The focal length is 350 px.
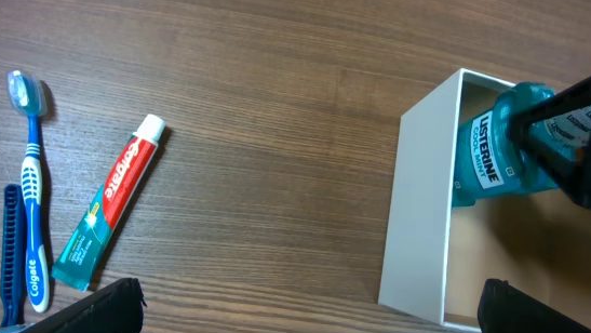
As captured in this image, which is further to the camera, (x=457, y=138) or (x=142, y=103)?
(x=142, y=103)

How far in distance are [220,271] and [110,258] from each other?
0.285 feet

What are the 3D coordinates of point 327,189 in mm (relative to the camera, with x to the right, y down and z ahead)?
(31, 22, 326)

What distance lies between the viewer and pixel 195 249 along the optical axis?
296 mm

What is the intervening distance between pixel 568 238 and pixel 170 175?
1.273ft

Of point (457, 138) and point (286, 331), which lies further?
point (286, 331)

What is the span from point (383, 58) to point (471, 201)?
0.176m

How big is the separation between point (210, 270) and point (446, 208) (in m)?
0.193

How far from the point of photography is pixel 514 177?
0.738 ft

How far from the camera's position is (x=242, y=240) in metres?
0.304

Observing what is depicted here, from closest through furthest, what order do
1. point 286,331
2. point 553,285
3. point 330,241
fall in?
point 286,331 < point 330,241 < point 553,285

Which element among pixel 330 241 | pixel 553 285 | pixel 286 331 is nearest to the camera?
pixel 286 331

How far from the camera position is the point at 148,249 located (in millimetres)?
290

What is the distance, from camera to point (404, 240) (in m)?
0.282

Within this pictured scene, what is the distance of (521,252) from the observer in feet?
1.122

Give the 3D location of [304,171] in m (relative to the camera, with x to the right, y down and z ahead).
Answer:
(0.009, 0.005, 0.327)

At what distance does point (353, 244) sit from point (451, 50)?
249 mm

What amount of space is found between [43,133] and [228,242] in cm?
17.8

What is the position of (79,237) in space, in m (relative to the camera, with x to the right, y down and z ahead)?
(-0.164, 0.054, 0.273)

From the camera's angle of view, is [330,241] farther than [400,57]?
No

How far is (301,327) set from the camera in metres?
0.293

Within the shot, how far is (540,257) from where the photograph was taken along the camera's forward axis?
344 mm

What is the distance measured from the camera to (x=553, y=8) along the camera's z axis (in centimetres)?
43.3
